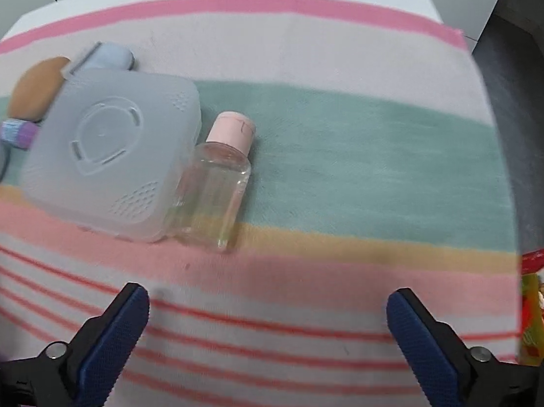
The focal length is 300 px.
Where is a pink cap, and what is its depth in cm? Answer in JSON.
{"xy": [232, 128], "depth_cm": 13.1}
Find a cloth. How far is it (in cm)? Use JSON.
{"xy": [264, 404], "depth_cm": 10.6}
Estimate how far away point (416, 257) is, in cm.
12.7
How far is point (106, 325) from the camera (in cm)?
8.0
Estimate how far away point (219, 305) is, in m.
0.12
